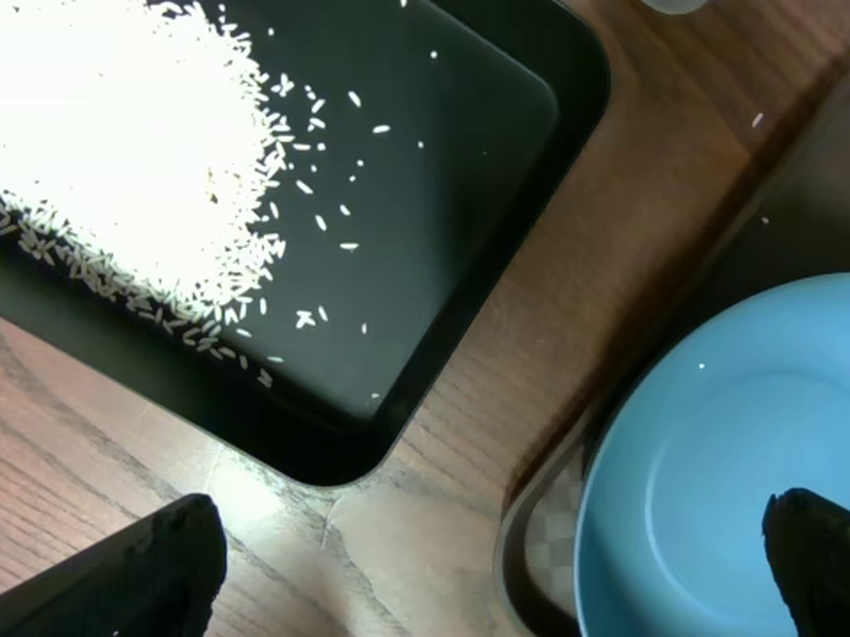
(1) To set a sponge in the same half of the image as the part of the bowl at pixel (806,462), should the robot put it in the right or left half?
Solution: right
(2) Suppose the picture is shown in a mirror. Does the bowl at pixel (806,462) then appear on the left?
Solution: yes
